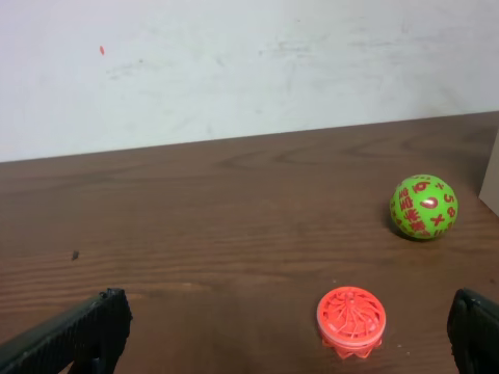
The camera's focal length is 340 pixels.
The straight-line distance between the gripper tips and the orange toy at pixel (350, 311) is 7 inches.
